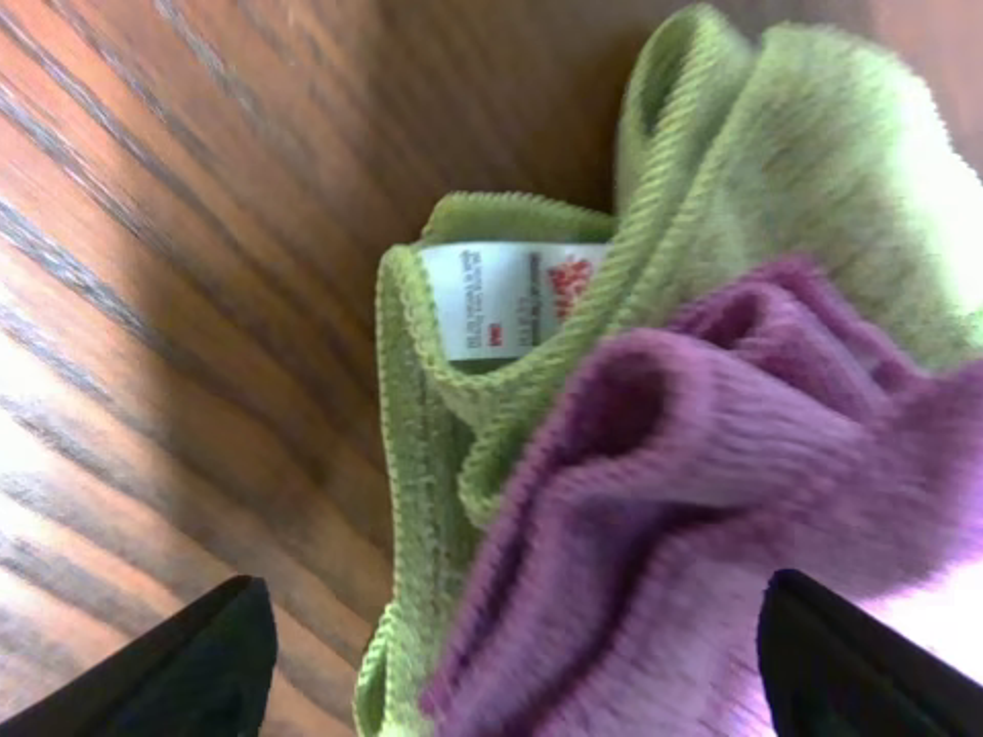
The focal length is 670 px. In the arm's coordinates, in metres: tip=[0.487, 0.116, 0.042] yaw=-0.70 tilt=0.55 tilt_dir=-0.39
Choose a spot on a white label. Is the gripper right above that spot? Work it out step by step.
White label: pixel (496, 273)
Where the gripper would land: (491, 597)
Error right in the picture ≈ 0.017 m
Error up in the picture ≈ 0.042 m
Picture right, in the arm's axes = (cos(yaw), sin(yaw)) = (cos(-0.70), sin(-0.70)) = (0.765, -0.644)
Picture up, in the arm's axes = (-sin(yaw), cos(yaw)) = (0.644, 0.765)
Move = error right × picture right + error up × picture up = 0.017 × (0.765, -0.644) + 0.042 × (0.644, 0.765) = (0.040, 0.021) m
Target = tip + move = (0.487, 0.116) + (0.040, 0.021) = (0.527, 0.137) m
Distance to move = √(0.040² + 0.021²) = 0.045 m
Lined up (within 0.02 m)? 0.045 ≥ 0.02, so no
